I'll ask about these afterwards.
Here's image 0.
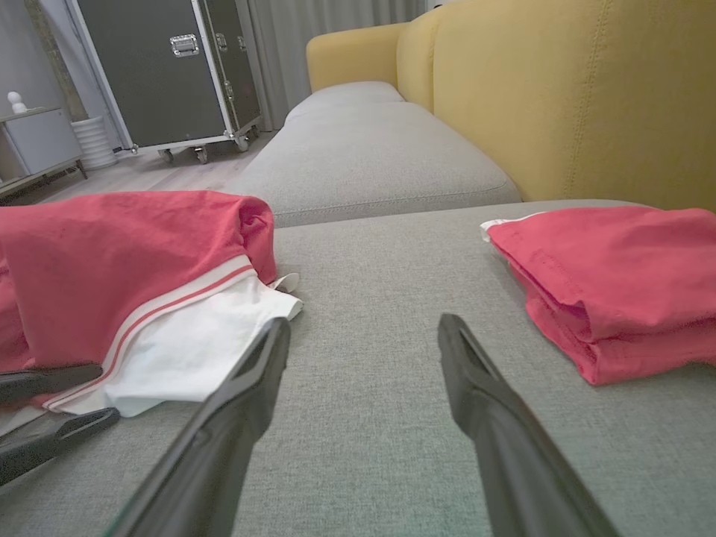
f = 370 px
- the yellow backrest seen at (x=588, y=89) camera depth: 51 centimeters.
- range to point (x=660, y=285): 20 centimeters.
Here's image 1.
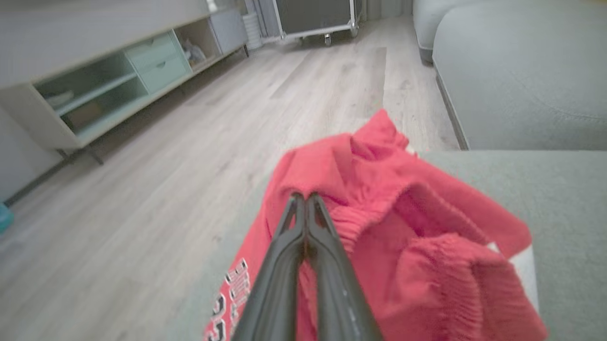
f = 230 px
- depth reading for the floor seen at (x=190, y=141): 134 centimeters.
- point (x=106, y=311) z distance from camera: 62 centimeters.
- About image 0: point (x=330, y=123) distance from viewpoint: 113 centimeters.
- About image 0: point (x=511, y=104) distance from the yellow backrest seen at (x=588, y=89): 21 centimeters.
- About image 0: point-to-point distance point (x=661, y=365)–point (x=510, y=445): 17 centimeters.
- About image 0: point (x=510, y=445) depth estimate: 7 centimeters.
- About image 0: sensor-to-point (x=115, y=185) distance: 244 centimeters.
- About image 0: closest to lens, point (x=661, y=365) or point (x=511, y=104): Point (x=661, y=365).
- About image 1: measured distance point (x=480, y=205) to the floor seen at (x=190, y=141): 144 centimeters.
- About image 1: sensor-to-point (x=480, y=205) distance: 13 centimeters.
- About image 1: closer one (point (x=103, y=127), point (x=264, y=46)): Point (x=103, y=127).
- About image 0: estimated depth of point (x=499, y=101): 77 centimeters.
